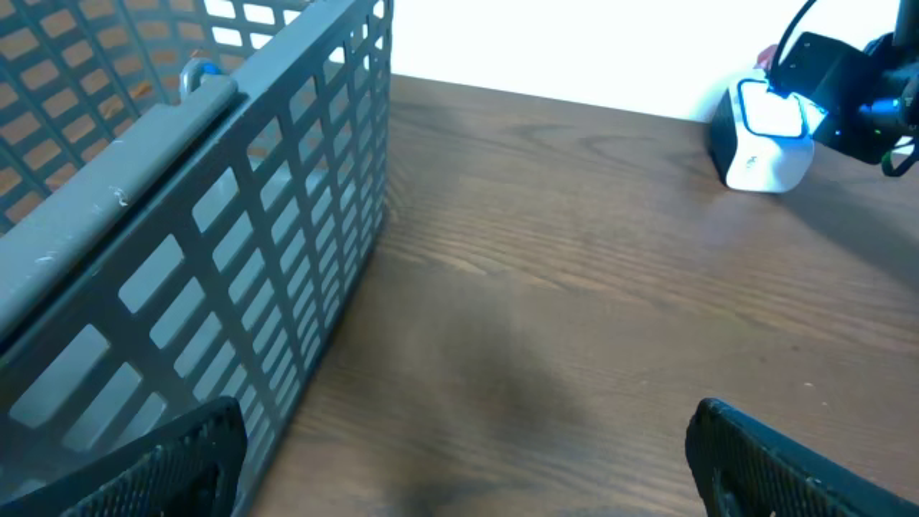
offset from gripper axis to the grey basket at (183, 263):
Left: 0.094 metres and up: 0.002 metres
the grey basket at (183, 263) distance along gripper axis:
0.069 metres
